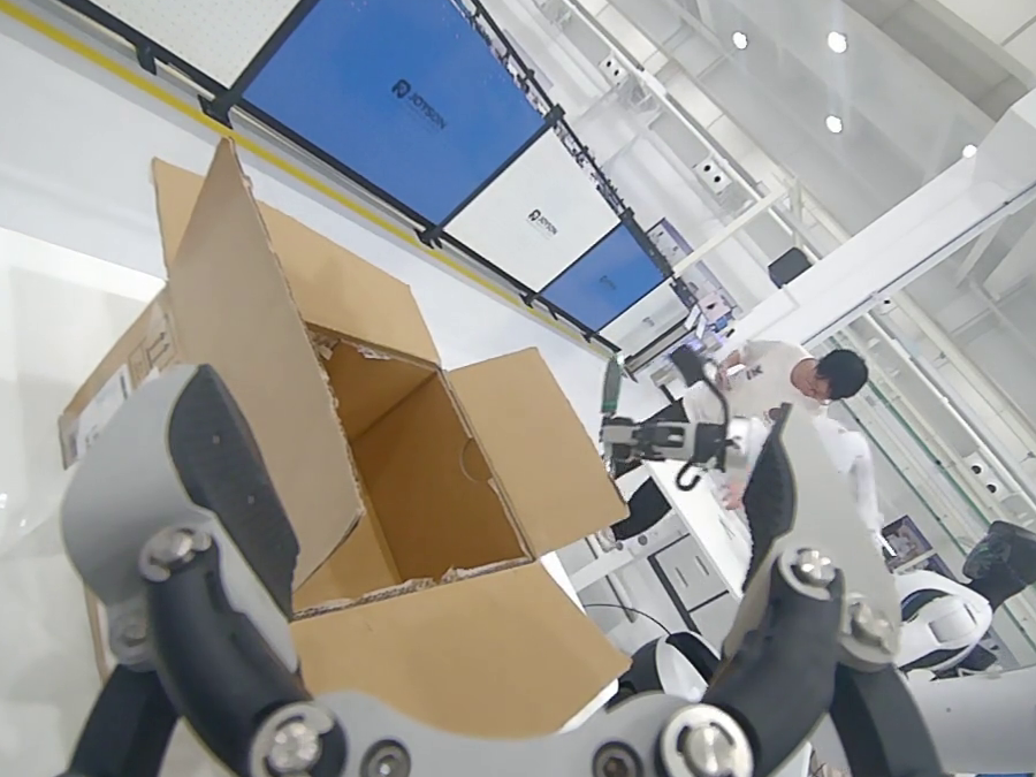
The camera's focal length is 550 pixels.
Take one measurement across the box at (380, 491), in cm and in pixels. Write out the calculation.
True size ≈ 46.0 cm
Opposite edges: (135, 323), (622, 656)
Apparent size = √((622 − 135)² + (656 − 323)²) = 590 px
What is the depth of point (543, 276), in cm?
478.6
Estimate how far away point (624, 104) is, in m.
6.873
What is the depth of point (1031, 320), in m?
6.878
